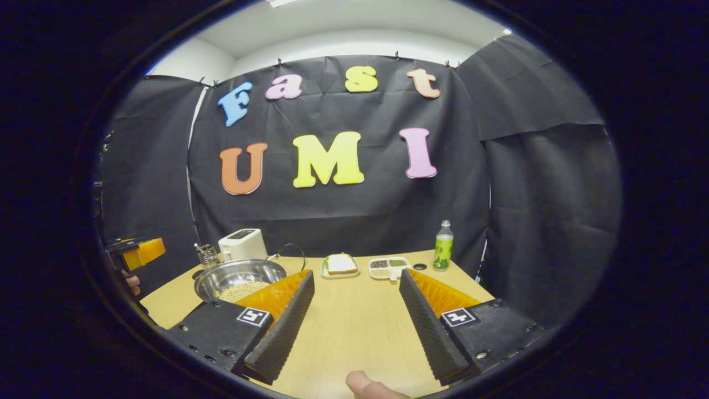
- Is the gap between the camera and pixel (287, 176) smaller than 500 mm?
= no
- Note to self: check how much farther pixel (281, 223) is from the camera than pixel (391, 324). (in mm)
= 530
- From where this photo was taken, how far away is pixel (264, 187) in mm?
= 842
- Pixel (450, 116) to pixel (352, 249), how far in mm?
= 1047
- What's the range from the camera to pixel (338, 218) in mm?
= 881
- How far do you reckon pixel (281, 223) is from pixel (391, 324) in mm?
= 746
- What distance is pixel (352, 249) from the camera at in mm?
= 896
